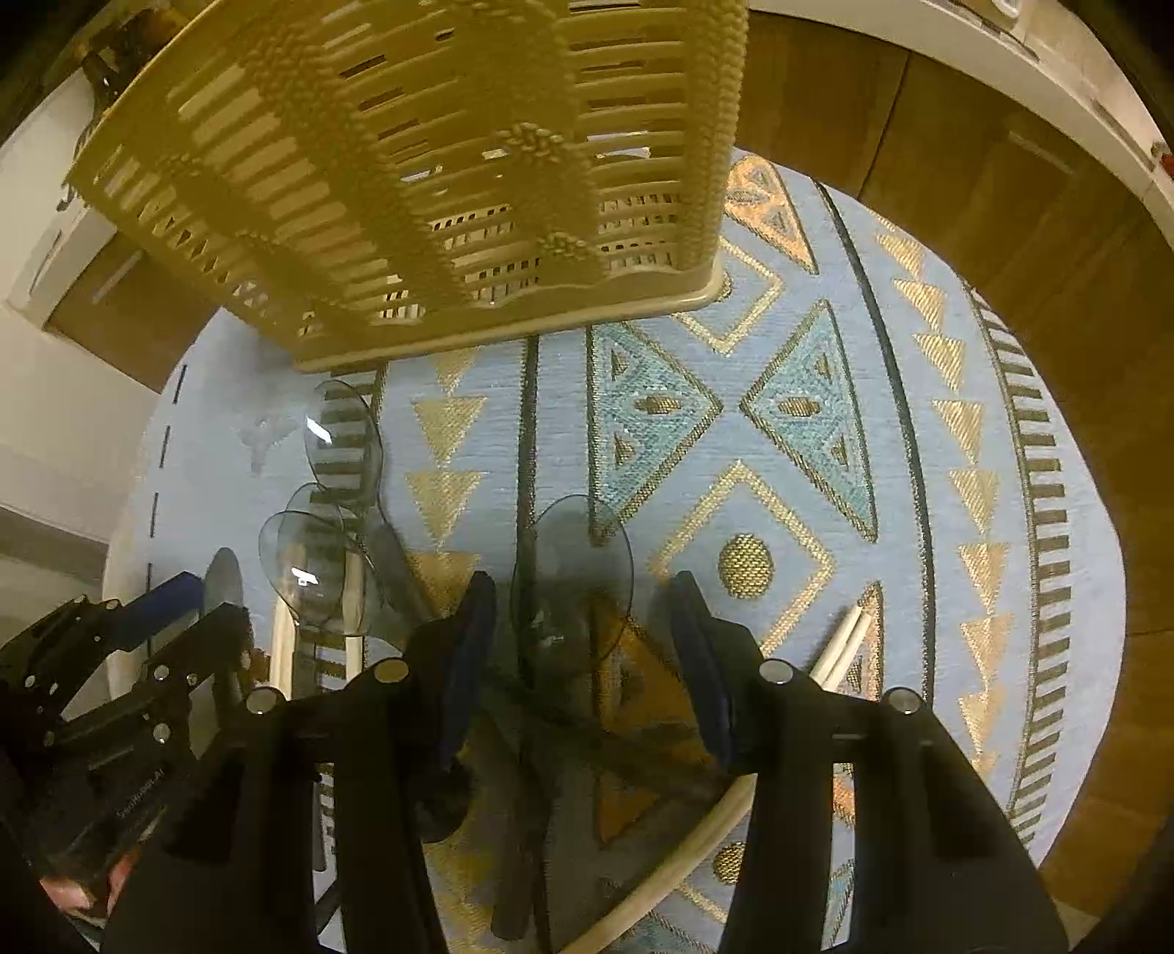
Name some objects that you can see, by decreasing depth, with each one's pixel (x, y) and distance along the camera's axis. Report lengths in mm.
- wooden chopstick: [353, 595], 141 mm
- wooden chopstick: [282, 648], 138 mm
- blue patterned tablecloth: [848, 421], 131 mm
- wooden chopstick: [830, 668], 112 mm

